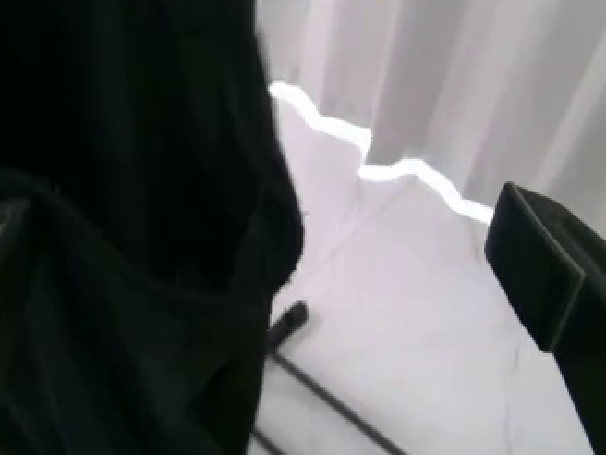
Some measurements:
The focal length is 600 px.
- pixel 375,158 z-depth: 153 cm
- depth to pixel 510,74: 123 cm
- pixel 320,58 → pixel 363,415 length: 87 cm
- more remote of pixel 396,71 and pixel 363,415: pixel 396,71
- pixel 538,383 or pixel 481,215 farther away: pixel 481,215
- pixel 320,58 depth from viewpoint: 153 cm
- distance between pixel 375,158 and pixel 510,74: 40 cm
